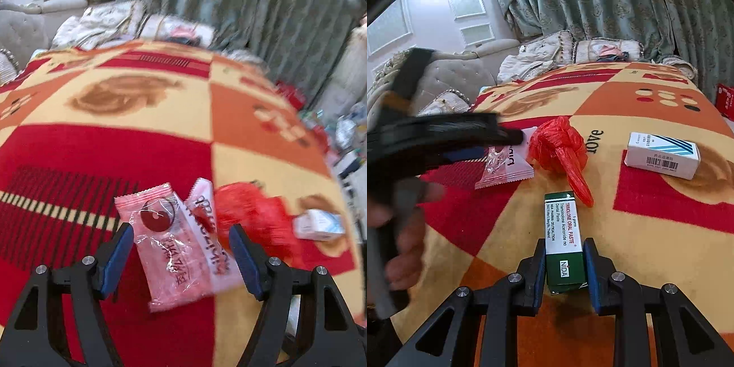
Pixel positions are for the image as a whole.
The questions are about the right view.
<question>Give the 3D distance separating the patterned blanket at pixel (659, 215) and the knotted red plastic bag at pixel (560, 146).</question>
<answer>About 0.101m.</answer>
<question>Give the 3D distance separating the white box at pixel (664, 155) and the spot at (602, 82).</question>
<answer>About 0.411m.</answer>
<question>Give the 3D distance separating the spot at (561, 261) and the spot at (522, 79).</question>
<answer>About 1.625m.</answer>
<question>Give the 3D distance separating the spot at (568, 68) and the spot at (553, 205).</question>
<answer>About 0.885m.</answer>
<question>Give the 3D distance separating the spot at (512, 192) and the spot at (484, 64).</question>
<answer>About 1.742m.</answer>
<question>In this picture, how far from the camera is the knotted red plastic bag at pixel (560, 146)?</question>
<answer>Estimated at 0.147m.</answer>
